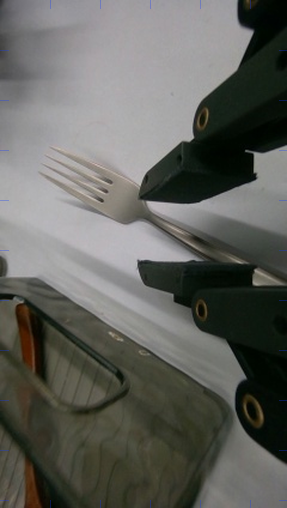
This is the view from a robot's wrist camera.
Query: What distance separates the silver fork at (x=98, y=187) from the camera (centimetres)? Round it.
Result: 16
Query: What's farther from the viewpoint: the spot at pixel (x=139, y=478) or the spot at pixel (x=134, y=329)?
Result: spot at pixel (x=134, y=329)
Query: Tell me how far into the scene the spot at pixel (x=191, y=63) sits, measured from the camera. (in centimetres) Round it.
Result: 13
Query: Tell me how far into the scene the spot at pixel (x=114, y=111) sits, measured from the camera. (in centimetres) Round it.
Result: 16
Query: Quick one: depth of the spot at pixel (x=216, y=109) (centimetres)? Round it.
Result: 6
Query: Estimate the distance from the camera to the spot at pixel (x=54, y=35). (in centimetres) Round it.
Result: 20
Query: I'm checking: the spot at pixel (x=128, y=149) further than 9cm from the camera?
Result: yes
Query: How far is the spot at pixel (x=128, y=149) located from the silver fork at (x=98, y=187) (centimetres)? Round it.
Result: 3
